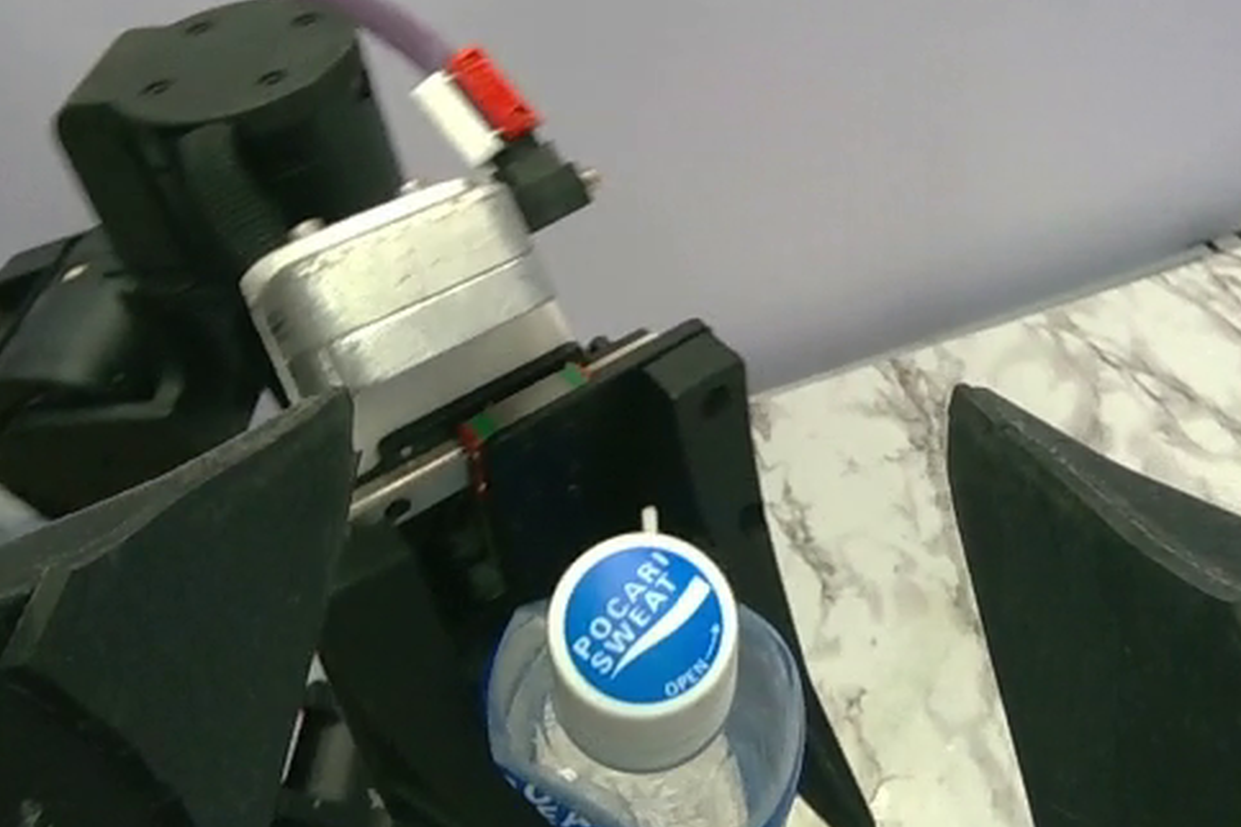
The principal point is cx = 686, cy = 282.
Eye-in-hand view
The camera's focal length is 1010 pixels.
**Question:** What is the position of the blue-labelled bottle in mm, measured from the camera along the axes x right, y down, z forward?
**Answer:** [-6, 59, 143]

